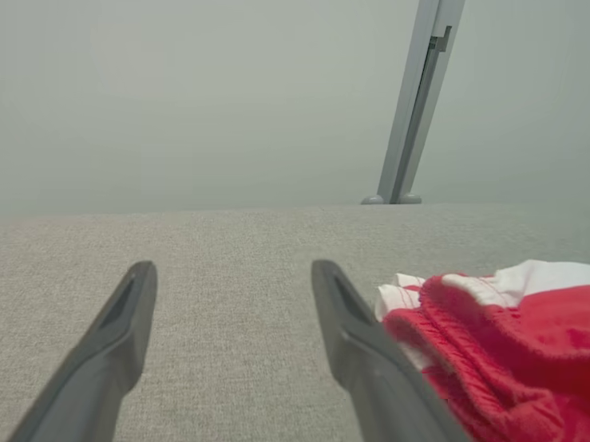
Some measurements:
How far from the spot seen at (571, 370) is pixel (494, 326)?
Roughly 29 mm

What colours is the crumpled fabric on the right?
Red and white

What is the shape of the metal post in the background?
Long, straight and narrow

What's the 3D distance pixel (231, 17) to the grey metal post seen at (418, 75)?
Roughly 295 mm

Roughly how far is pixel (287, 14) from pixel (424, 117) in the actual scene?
Roughly 277 mm

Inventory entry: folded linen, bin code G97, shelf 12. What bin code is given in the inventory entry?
G97

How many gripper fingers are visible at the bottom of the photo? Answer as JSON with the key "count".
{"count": 2}

